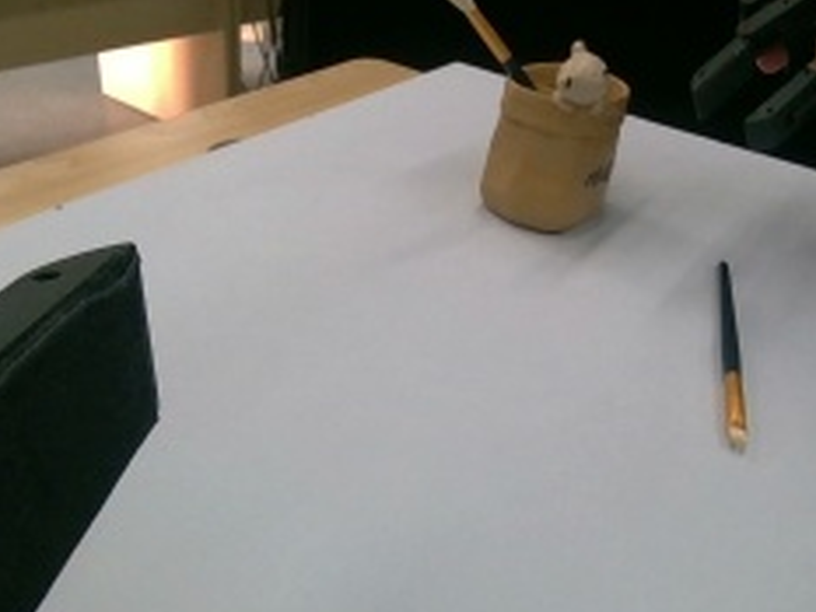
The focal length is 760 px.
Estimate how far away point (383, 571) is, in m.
0.240
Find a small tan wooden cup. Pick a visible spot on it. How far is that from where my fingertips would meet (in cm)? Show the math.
Where the fingertips would meet: at (512, 272), depth ≈ 11.2 cm
Small tan wooden cup: at (551, 159), depth ≈ 41.9 cm
Forward = object depth - fingertip depth = 41.9 - 11.2 = 30.7 cm
Right of the fingertips ≈ 4.9 cm
Down from the fingertips ≈ -5.7 cm
Straight-line distance = sqrt(forward^2 + right^2 + down^2) = sqrt(30.7^2 + 4.9^2 + (-5.7)^2) = 31.6 cm
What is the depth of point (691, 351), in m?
0.359
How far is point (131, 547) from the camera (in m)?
0.237
